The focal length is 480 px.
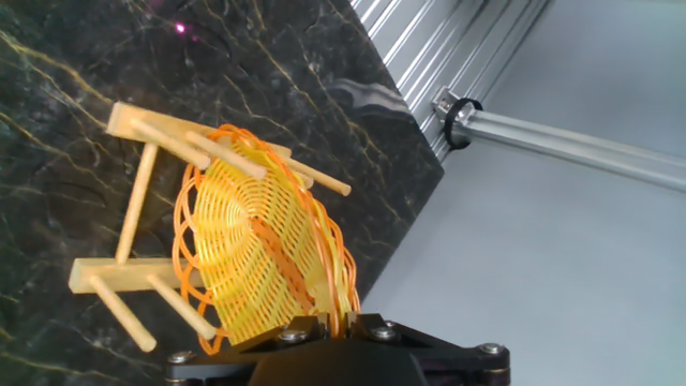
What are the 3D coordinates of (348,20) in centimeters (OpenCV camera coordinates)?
(0.2, -16.1, 46.5)

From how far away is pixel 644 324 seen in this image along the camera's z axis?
628 millimetres

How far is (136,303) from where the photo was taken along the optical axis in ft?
1.30

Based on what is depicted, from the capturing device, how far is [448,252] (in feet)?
2.63

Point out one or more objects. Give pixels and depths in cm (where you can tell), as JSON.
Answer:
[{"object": "dish", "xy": [263, 252]}, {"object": "rack", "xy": [128, 232], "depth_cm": 35.7}]

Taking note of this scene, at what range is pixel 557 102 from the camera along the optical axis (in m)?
0.88

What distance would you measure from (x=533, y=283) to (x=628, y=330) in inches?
5.19

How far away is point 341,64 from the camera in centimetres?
47.5

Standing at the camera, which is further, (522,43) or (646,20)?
(646,20)

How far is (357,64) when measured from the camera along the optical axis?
1.611ft

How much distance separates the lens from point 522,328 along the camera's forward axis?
68.9 cm

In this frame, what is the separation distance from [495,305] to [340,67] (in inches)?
17.57

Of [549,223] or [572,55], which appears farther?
[572,55]

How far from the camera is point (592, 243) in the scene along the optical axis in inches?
27.91

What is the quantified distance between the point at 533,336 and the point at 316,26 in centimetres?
51.3

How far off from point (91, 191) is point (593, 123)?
774mm

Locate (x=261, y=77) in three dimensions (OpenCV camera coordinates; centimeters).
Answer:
(-7.3, -9.4, 41.3)

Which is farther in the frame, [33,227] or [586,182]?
[586,182]
